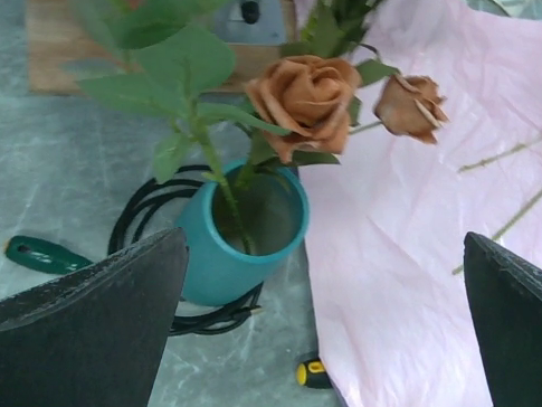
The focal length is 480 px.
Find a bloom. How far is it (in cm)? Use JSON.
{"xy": [408, 110], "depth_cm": 28.1}
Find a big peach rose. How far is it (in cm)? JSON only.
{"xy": [303, 90], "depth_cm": 21.0}
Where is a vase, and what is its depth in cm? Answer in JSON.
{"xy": [227, 272], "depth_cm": 33.1}
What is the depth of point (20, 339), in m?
0.07
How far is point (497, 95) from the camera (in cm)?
71.6
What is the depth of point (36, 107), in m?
0.47
